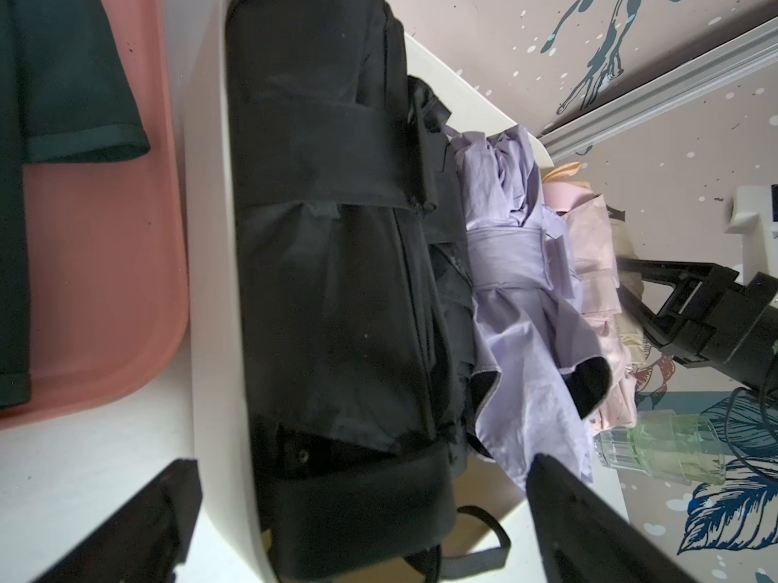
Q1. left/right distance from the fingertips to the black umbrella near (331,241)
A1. left: 10 millimetres

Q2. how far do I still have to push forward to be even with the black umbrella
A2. about 35 millimetres

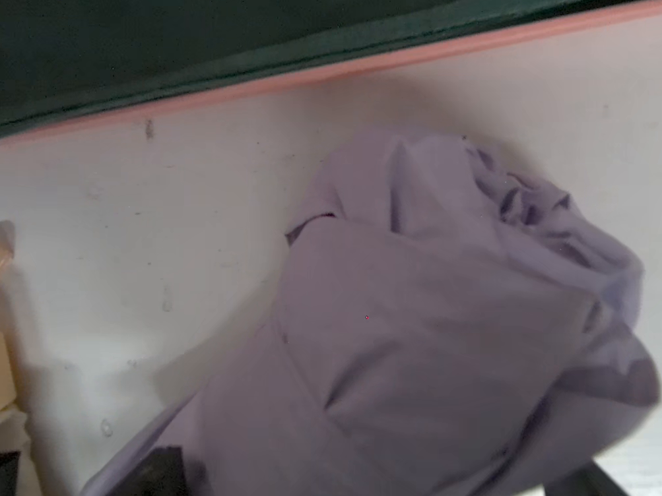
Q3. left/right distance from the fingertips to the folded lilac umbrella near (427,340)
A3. right: 10 millimetres

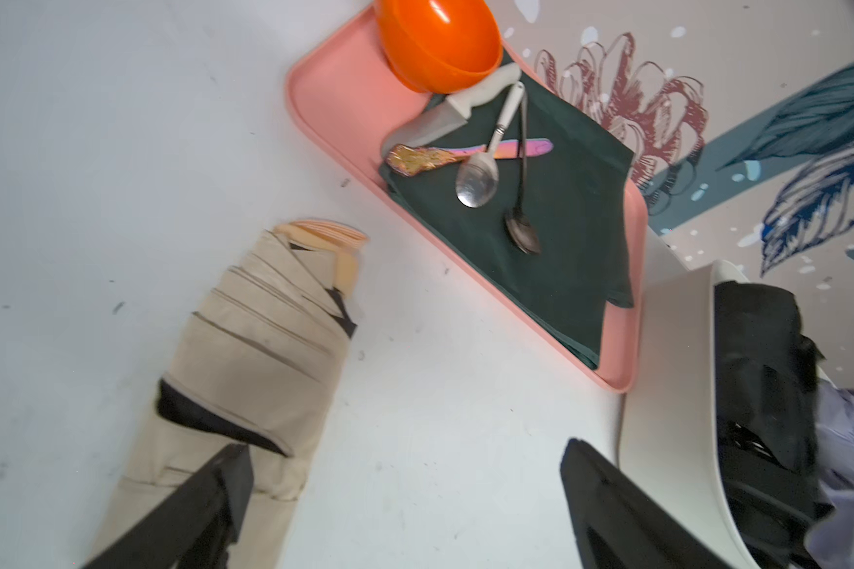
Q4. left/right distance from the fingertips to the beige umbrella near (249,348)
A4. left: 67 millimetres

